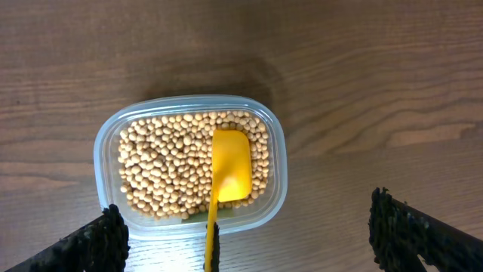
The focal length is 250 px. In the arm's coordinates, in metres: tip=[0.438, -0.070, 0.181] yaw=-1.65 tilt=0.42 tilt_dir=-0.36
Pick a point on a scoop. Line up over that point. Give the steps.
Scoop: pixel (230, 151)
Spot straight below the gripper: (222, 172)
Gap right in the picture ~ 0.007 m
Gap up in the picture ~ 0.018 m
Picture right, in the arm's axes = (cos(yaw), sin(yaw)) = (cos(-1.65), sin(-1.65)) = (-0.079, -0.997)
Picture up, in the arm's axes = (-sin(yaw), cos(yaw)) = (0.997, -0.079)
Move = gap right * picture right + gap up * picture up = 0.007 * (-0.079, -0.997) + 0.018 * (0.997, -0.079) = (0.017, -0.008) m
New position = tip + move = (0.438, -0.070) + (0.017, -0.008) = (0.455, -0.078) m
Distance to move = sqrt(0.017**2 + (-0.008)**2) = 0.019 m
Lined up before the move (within 0.02 m)? 0.019 < 0.02, so yes
